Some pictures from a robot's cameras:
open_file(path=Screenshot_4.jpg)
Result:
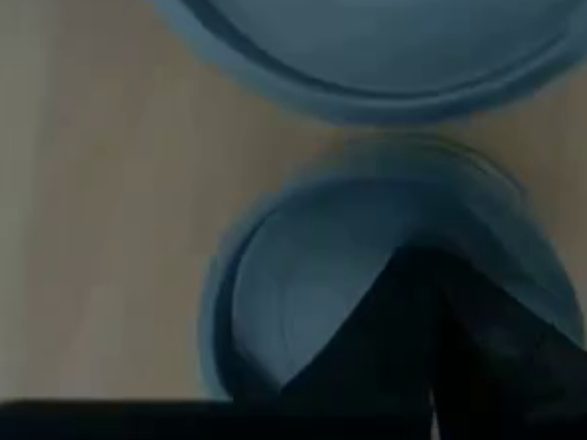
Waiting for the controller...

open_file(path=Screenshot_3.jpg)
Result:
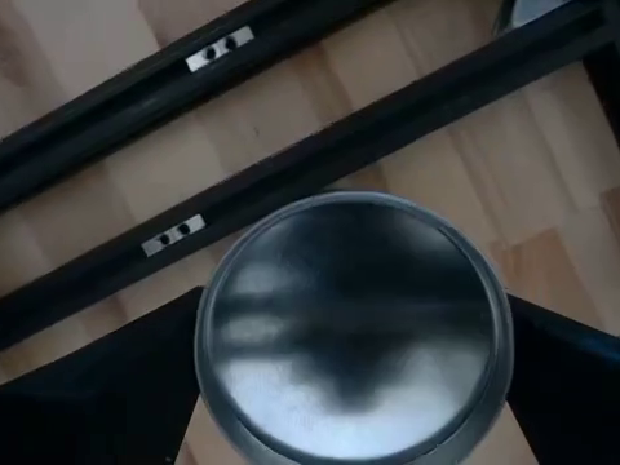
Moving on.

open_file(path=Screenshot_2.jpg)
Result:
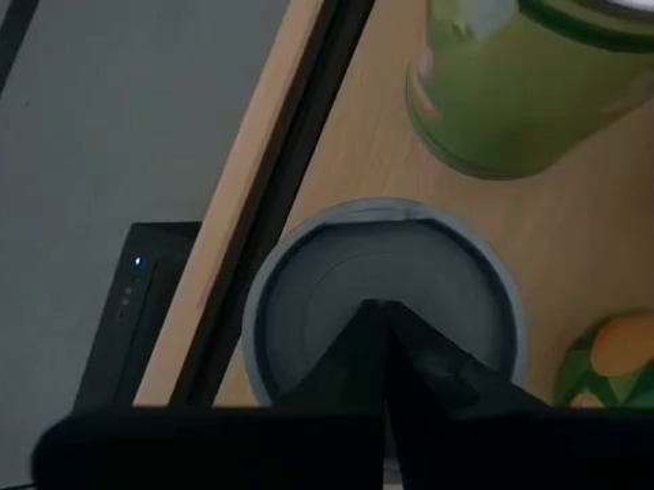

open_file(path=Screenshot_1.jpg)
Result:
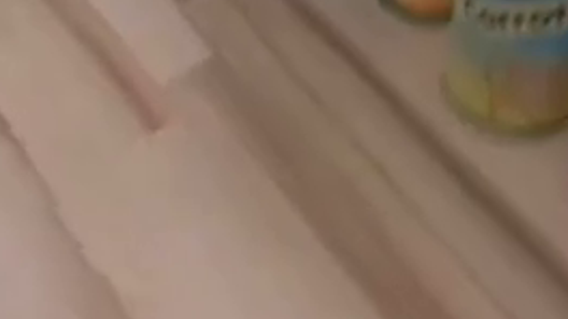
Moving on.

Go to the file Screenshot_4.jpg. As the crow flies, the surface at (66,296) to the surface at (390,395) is 11 centimeters.
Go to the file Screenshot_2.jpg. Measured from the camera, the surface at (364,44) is 16 centimeters away.
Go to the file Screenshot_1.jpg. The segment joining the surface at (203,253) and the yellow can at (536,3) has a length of 21 centimeters.
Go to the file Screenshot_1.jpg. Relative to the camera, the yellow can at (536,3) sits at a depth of 27 centimeters.
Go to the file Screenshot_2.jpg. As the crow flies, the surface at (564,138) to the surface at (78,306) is 122 centimeters.
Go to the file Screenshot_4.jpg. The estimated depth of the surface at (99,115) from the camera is 14 centimeters.
